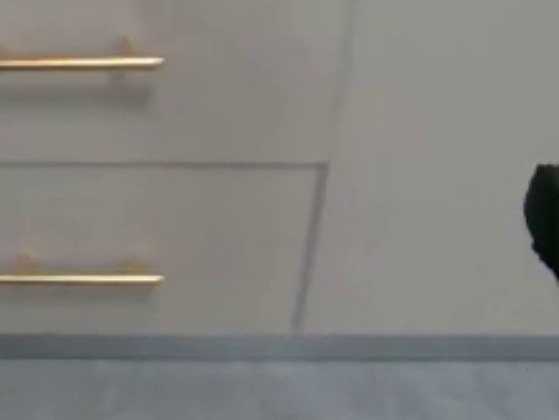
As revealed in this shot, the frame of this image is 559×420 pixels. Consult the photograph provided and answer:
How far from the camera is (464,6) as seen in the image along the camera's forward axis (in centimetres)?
57.7

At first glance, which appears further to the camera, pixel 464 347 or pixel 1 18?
pixel 464 347

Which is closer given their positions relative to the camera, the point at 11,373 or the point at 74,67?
the point at 74,67

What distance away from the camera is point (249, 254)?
0.73 metres

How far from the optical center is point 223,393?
0.81 m

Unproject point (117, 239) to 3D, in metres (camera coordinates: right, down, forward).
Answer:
(-0.141, 0.025, 0.701)

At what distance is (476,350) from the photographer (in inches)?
34.14

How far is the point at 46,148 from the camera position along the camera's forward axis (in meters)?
0.62

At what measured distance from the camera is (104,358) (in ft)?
2.68

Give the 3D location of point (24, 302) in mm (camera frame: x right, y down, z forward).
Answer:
(-242, 88, 757)

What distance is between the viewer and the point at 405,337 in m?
0.86

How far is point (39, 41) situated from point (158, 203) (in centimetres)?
17.6

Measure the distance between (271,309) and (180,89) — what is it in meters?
0.28

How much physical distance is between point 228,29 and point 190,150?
11.1 cm

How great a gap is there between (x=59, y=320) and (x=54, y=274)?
0.07m

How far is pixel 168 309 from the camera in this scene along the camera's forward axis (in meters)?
0.79

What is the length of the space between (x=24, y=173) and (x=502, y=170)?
1.251 feet

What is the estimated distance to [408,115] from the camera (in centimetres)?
64.1

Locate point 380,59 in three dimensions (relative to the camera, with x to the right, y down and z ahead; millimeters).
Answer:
(69, -106, 602)

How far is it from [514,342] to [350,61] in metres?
0.40

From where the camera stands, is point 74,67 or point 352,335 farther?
point 352,335
